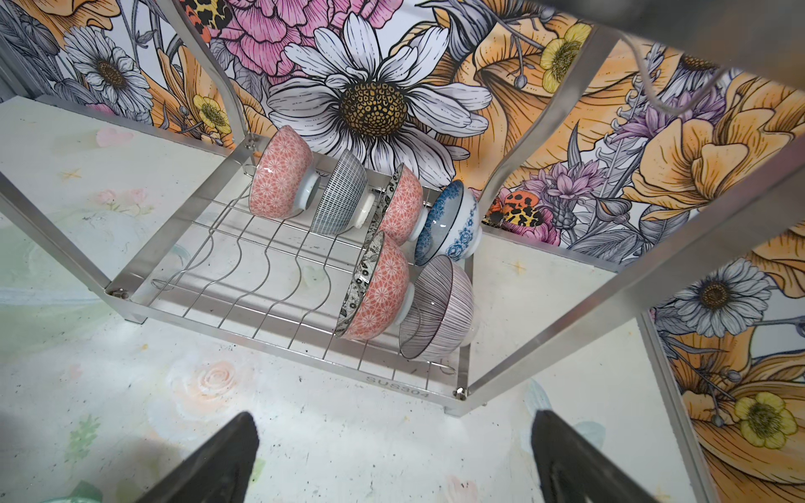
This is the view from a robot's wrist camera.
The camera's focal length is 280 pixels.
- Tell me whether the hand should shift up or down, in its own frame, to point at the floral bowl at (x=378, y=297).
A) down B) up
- A) down
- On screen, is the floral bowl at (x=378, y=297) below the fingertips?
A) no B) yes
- A) no
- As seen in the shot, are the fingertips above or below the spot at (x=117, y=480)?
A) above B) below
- A) above
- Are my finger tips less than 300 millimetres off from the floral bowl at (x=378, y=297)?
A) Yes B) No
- A) Yes
